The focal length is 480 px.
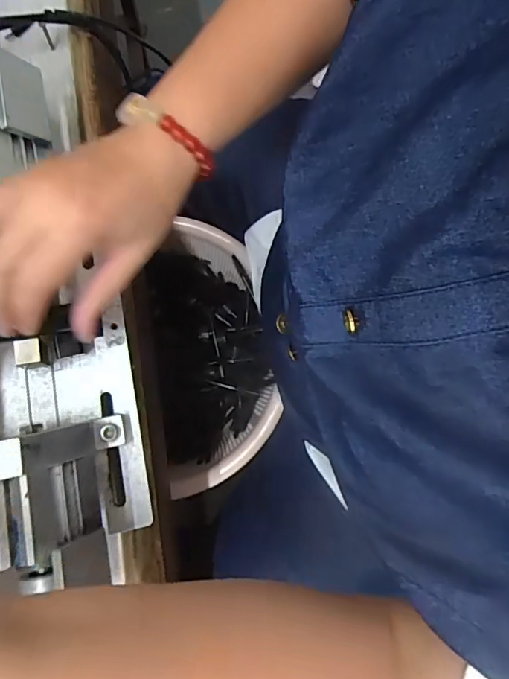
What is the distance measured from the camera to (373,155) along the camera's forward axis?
220 millimetres

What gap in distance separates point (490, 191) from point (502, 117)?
1.10 inches

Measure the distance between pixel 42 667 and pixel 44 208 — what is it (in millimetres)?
190

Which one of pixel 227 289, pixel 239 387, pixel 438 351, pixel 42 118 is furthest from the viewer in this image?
pixel 227 289

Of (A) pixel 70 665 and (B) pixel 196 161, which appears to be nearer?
(A) pixel 70 665

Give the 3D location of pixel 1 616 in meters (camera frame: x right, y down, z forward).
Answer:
(-0.092, 0.099, 0.185)

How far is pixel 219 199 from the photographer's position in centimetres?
54.4

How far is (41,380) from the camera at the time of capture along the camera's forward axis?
0.334m

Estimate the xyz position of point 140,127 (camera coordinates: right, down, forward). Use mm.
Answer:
(-68, -127, 268)

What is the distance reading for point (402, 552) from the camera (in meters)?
0.248

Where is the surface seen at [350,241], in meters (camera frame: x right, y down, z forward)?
(0.048, -0.050, 0.233)

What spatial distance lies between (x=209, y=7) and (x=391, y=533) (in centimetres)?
143.1

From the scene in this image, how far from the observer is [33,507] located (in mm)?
274

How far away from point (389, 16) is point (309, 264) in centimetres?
12.0

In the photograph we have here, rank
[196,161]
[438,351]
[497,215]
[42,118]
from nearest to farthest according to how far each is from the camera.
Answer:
1. [497,215]
2. [438,351]
3. [196,161]
4. [42,118]

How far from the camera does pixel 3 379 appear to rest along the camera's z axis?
12.96 inches

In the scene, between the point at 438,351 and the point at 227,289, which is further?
the point at 227,289

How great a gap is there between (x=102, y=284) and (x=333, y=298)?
13.2cm

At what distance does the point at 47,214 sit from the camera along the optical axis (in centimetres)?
23.4

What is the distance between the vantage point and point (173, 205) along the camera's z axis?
0.274 meters

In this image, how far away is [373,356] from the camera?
241mm

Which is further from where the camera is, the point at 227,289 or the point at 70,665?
the point at 227,289

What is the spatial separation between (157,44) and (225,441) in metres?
1.075
